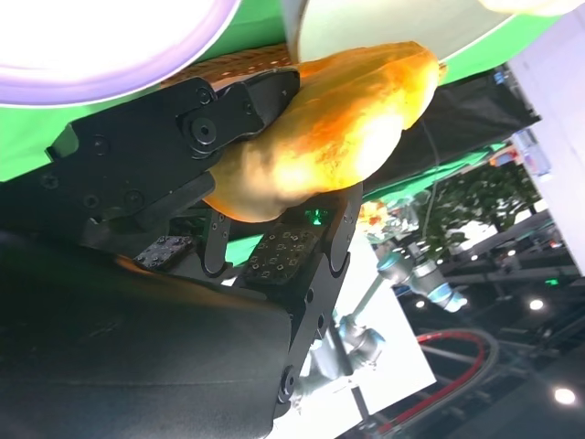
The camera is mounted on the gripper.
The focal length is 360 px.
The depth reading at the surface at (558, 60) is 213 centimeters.
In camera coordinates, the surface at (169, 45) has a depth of 25 centimeters.
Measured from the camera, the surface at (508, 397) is 379 centimeters away.
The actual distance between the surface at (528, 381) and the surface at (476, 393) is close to 59 centimeters.
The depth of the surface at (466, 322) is 598 centimeters.
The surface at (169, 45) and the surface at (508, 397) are 473 centimeters apart.
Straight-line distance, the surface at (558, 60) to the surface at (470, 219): 243 centimeters.
